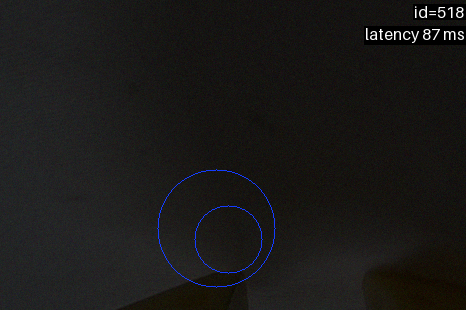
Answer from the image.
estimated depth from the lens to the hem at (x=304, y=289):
0.10 m
